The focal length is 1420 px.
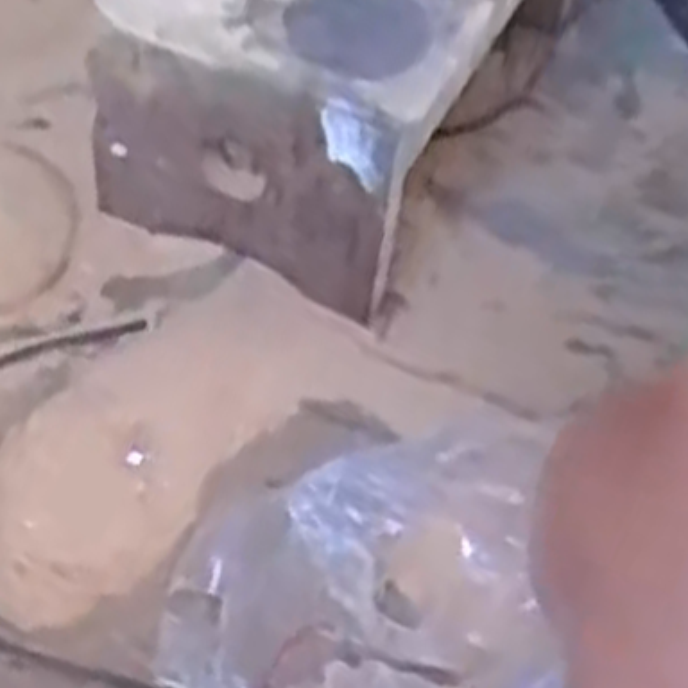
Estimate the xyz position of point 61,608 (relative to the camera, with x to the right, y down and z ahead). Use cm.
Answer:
(-16.7, 15.6, 82.5)

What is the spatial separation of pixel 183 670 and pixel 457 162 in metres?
0.465

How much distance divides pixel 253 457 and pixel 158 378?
8.2 centimetres

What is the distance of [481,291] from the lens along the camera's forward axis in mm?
1047

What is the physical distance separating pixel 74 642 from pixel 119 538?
75mm

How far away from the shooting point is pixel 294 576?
849 mm

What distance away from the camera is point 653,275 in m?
1.061

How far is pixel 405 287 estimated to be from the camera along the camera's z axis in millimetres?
1014

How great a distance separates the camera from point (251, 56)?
2.921 ft

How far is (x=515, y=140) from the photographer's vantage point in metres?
1.121

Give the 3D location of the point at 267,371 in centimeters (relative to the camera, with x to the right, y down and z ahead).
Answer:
(-5.2, 2.0, 96.5)

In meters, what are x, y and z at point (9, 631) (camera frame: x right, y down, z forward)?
(-0.197, 0.169, 0.817)

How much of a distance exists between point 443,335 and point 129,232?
0.768ft

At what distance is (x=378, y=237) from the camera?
939mm

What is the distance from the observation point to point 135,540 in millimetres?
858

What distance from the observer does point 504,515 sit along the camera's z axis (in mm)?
879
